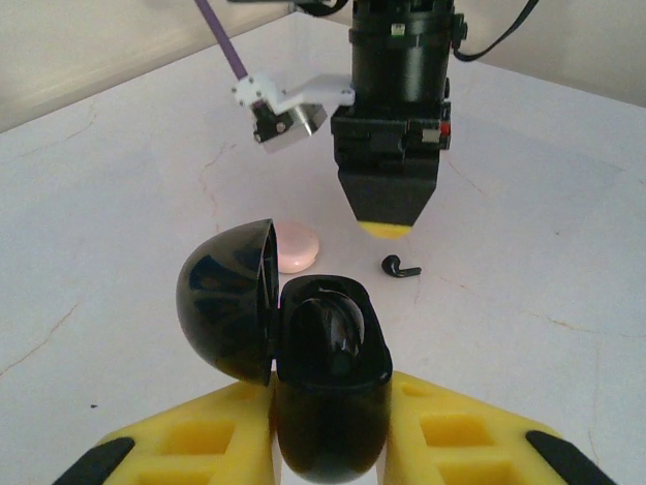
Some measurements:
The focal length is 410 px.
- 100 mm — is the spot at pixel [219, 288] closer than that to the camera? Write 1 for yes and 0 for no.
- 1
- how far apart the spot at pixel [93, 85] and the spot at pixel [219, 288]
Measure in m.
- My estimate is 0.606 m.
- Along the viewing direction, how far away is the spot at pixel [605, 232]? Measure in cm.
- The camera is 37.2 cm from the spot at pixel [605, 232].
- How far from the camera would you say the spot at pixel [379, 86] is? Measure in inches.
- About 8.9 in from the camera.
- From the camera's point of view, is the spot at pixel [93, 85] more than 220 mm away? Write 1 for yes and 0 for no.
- 1
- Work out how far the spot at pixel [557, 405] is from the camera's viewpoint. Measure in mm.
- That's 258 mm.
